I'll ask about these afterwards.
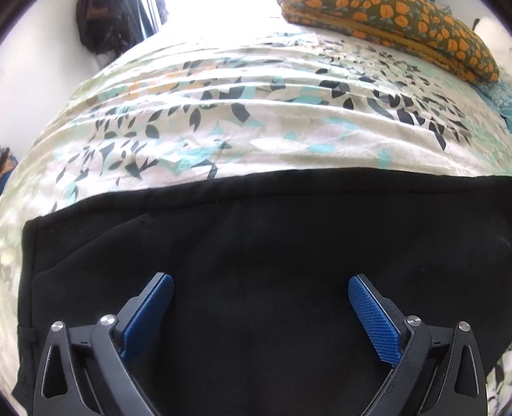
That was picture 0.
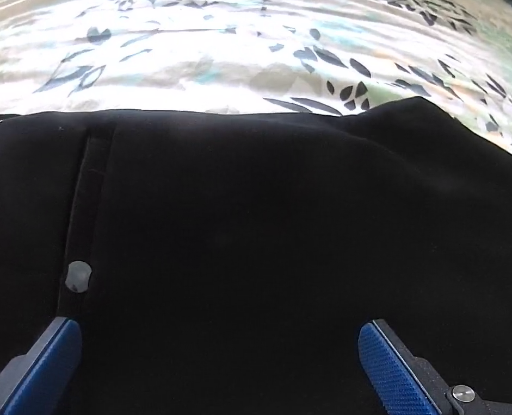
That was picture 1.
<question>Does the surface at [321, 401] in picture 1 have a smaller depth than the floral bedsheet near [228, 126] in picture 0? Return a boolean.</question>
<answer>True</answer>
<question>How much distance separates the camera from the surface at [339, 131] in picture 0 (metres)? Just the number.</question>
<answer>0.174</answer>
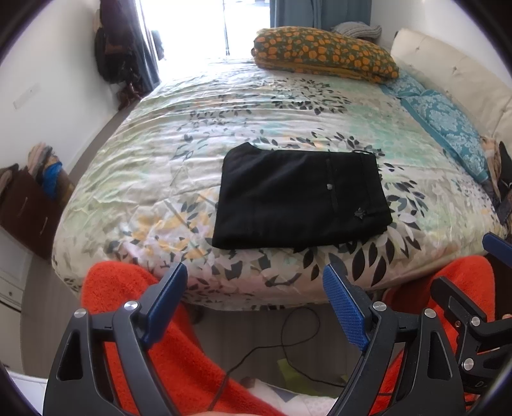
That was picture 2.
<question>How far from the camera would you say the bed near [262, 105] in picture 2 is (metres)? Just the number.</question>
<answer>0.658</answer>
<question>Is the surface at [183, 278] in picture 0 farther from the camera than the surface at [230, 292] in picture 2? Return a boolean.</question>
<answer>False</answer>
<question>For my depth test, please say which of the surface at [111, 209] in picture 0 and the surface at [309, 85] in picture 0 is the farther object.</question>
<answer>surface at [309, 85] in picture 0</answer>
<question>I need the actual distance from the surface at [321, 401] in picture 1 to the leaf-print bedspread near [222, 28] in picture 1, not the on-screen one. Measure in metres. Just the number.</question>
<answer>0.319</answer>
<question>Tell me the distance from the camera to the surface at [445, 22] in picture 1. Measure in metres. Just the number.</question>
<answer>0.446</answer>
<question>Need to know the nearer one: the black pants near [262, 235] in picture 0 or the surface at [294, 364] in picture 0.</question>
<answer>surface at [294, 364] in picture 0</answer>
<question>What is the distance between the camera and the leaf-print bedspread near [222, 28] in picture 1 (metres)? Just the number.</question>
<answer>0.299</answer>
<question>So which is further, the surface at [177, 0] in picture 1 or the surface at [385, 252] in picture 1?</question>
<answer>surface at [177, 0] in picture 1</answer>
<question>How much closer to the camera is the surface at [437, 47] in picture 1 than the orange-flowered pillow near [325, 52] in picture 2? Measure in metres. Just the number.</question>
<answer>0.448</answer>
